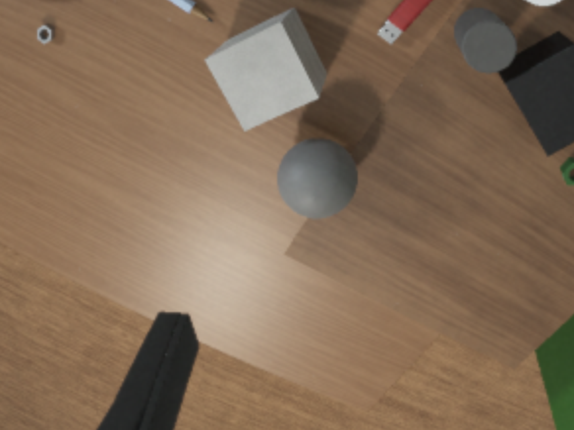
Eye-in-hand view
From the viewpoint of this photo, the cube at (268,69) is 0.33 meters away.
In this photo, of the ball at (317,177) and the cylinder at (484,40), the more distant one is the ball.
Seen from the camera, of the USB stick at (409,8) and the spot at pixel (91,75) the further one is the spot at pixel (91,75).
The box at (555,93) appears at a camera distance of 0.32 meters.
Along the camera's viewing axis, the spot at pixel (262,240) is 0.46 meters out.
